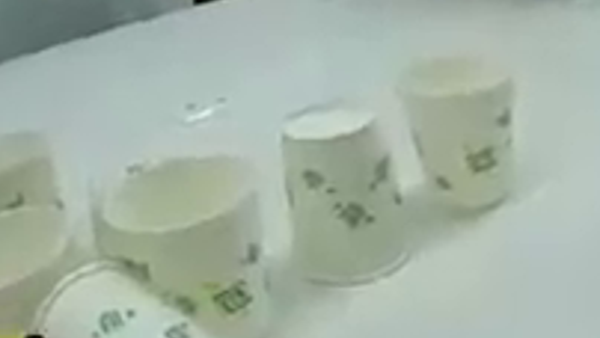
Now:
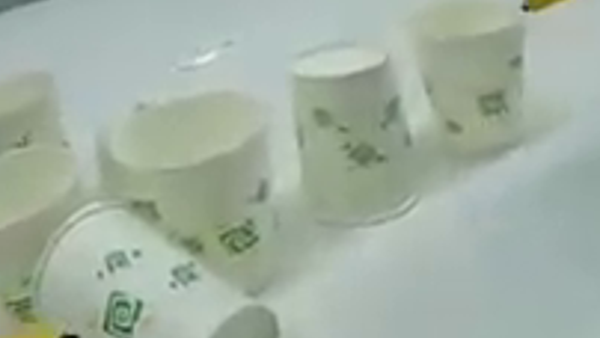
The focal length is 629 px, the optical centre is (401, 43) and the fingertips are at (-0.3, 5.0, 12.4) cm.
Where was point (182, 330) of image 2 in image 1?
out of view
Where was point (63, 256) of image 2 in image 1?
[58, 315]
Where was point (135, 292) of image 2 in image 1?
out of view
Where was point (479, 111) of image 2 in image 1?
[469, 168]
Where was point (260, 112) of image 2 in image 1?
[250, 175]
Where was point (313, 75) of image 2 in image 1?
[302, 137]
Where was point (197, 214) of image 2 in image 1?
[189, 276]
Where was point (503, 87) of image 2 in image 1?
[492, 144]
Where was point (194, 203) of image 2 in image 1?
[186, 264]
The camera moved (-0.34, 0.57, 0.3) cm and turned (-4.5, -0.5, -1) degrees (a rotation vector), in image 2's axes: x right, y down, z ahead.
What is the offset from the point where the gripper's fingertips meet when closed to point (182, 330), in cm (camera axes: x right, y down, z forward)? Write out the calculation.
Same point in image 1: out of view, so can't triangulate
Estimated depth ≈ 19.4 cm
Right of the camera ≈ -7.7 cm
Down from the camera ≈ 10.1 cm
Offset = (right, down, depth) - fingertips = (-7.7, 10.1, 19.4) - (-0.3, 5.0, 12.4) = (-7.4, 5.1, 7.0) cm
Would the fingertips close on that exact spot? no
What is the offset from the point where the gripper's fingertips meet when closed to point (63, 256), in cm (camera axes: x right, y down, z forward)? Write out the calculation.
Same point in image 1: (58, 315)
Lens distortion: too large to triangulate
Estimated depth ≈ 21.5 cm
Right of the camera ≈ -13.5 cm
Down from the camera ≈ 8.6 cm
Offset = (right, down, depth) - fingertips = (-13.5, 8.6, 21.5) - (-0.3, 5.0, 12.4) = (-13.2, 3.6, 9.1) cm
Would the fingertips close on that exact spot? no
